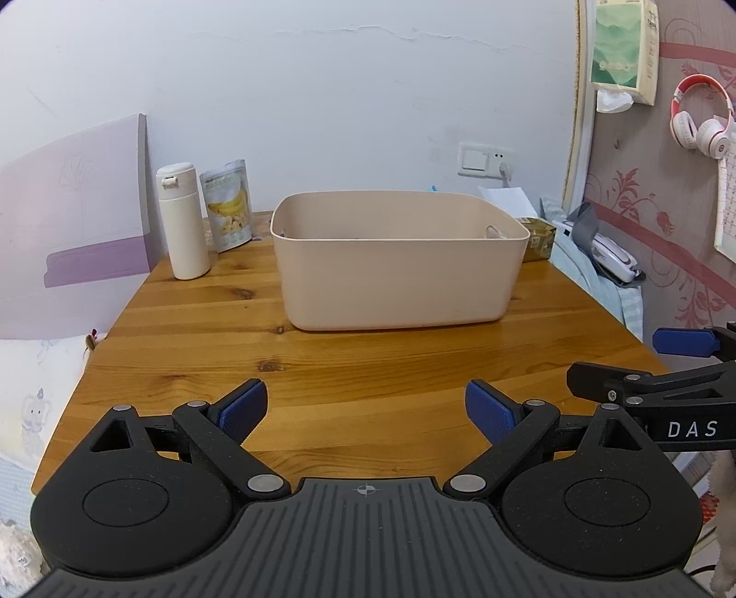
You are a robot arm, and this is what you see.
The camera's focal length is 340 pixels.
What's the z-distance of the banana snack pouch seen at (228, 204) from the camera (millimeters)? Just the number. 570
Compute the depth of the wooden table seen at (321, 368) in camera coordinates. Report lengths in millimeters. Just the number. 341
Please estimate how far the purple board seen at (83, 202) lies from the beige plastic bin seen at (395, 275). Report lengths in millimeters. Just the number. 791
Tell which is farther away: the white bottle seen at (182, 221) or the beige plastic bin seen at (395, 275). white bottle
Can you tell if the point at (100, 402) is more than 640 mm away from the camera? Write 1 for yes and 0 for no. 0
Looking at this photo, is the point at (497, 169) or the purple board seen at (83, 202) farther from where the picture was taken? point at (497, 169)
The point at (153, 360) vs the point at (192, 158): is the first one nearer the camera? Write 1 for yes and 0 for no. 1
